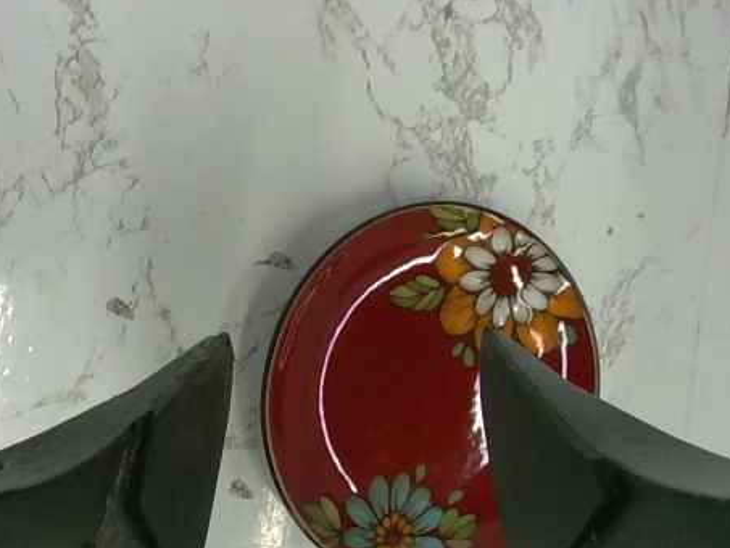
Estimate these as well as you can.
**Question:** Compare the red floral plate at (423, 392) with the spot at pixel (614, 42): which one is closer to the camera?
**Answer:** The red floral plate at (423, 392).

**Question:** Checking: how far is the spot at pixel (281, 253) from my camera right now?
**Answer:** Approximately 10.1 inches.

**Question:** Camera distance of the spot at pixel (500, 268)?
**Answer:** Approximately 11.0 inches.

**Question:** i need the depth for the spot at pixel (10, 115)
**Answer:** Approximately 8.6 inches.

**Question:** For the spot at pixel (450, 81) and the spot at pixel (4, 466), whose distance to the camera is larger?
**Answer:** The spot at pixel (450, 81).

**Question:** Looking at this photo, what's the depth of the spot at pixel (692, 460)?
**Answer:** Approximately 3.0 inches.

